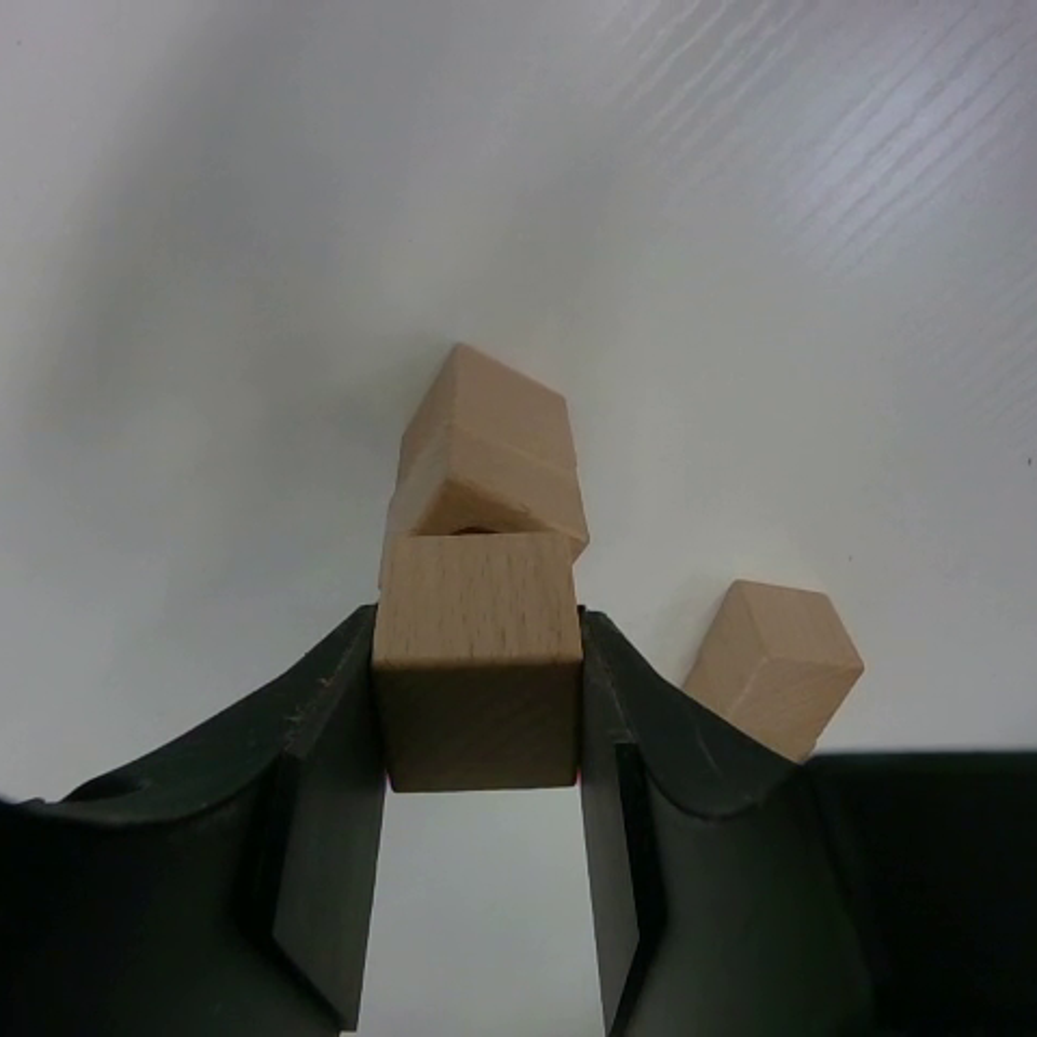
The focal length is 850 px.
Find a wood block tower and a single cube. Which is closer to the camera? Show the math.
Wood block tower: pixel (487, 459), depth: about 15.7 cm
Single cube: pixel (480, 690), depth: about 12.3 cm
Comparison: 12.3 < 15.7
Closer to the camera: single cube
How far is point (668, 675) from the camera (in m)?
0.26
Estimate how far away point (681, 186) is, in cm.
17.7
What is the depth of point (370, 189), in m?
0.17
